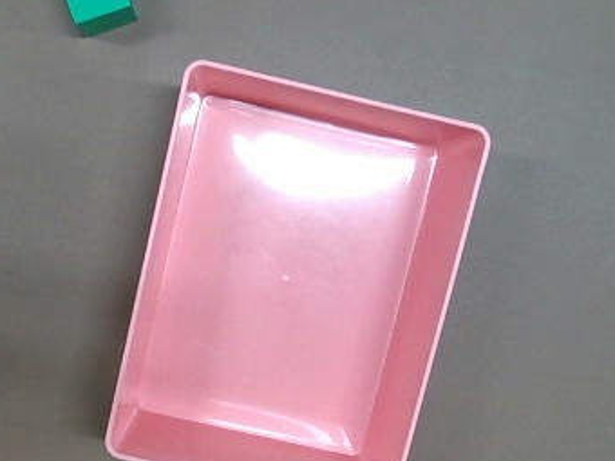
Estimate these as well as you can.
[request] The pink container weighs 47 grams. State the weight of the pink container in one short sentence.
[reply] The pink container weighs 47 grams.
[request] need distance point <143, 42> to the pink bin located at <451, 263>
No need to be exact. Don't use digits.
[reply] thirty-three centimetres
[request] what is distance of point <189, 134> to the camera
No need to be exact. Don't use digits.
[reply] sixty-one centimetres
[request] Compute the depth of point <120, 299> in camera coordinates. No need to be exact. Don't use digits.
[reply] sixty-three centimetres
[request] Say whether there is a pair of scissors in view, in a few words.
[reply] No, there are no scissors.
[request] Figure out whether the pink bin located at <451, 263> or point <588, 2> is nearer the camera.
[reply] the pink bin located at <451, 263>
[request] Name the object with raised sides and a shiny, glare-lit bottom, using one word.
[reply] Bin
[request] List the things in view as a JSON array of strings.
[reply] ["pink bin", "green block", "grey surface"]
